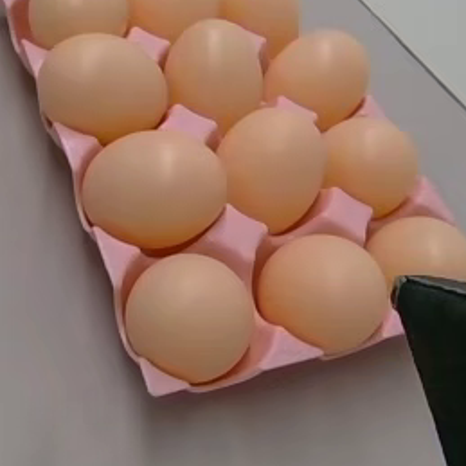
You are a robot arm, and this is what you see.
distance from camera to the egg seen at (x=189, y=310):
20.3cm
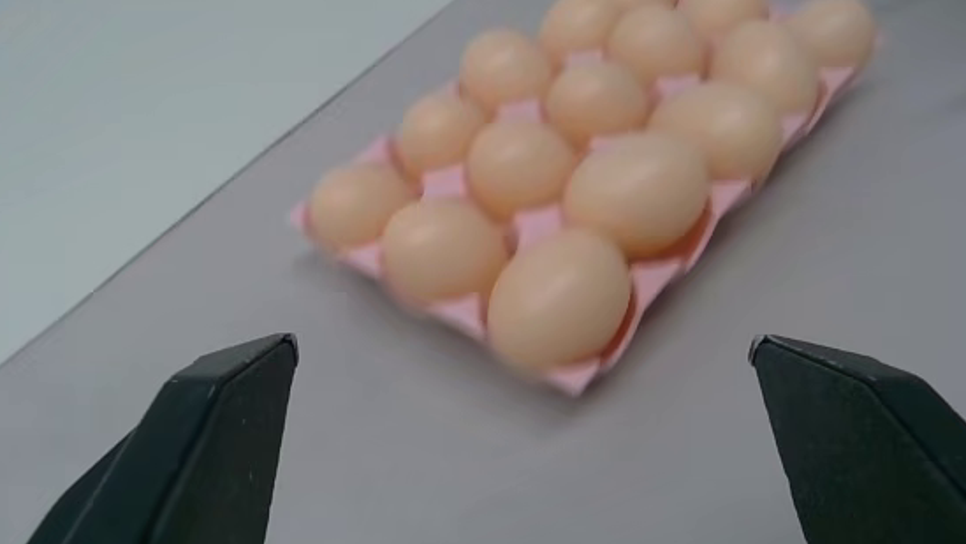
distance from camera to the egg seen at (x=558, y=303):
19.7cm
